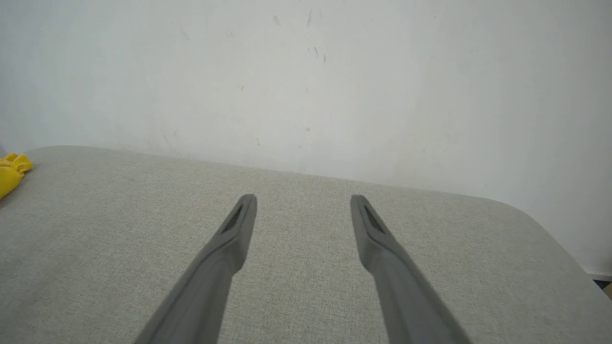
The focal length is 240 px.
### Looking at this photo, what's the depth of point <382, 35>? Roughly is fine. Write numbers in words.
four hundred thirty-five millimetres

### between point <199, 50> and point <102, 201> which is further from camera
point <199, 50>

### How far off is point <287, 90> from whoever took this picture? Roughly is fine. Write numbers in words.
five hundred twenty-two millimetres

